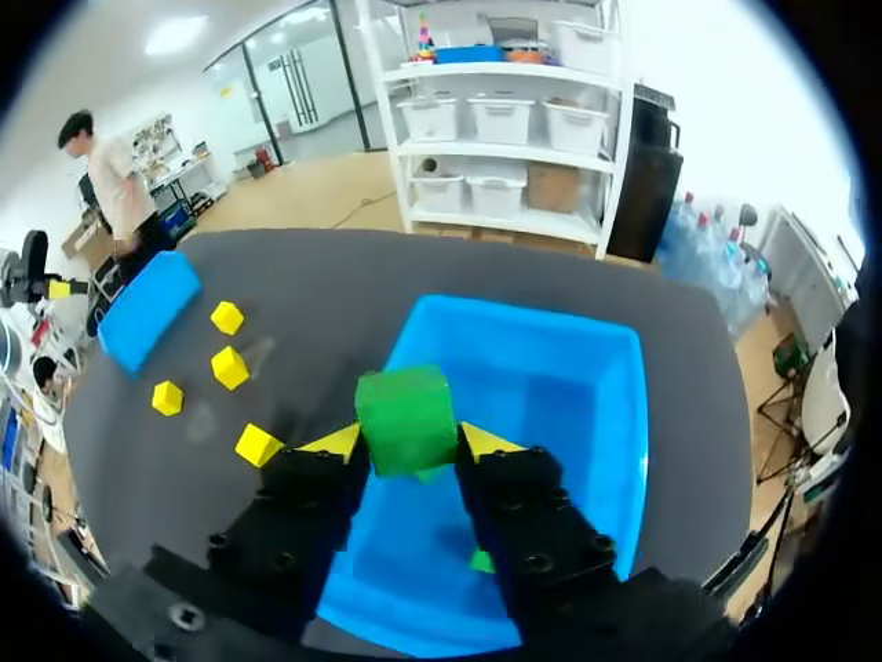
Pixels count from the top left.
If the picture stays fixed, which way must the frame move to put the yellow cube seen at [228, 366] in the centre, right or left?
left
If the camera's far clipping plane were pulled steadily inward, which of the yellow cube seen at [228, 366] or the green cube seen at [403, 406] would get clipped first?
the yellow cube
Suppose the yellow cube seen at [228, 366] is dragged straight away from the green cube seen at [403, 406]. Which way does it move in the camera's view, right or left?
left
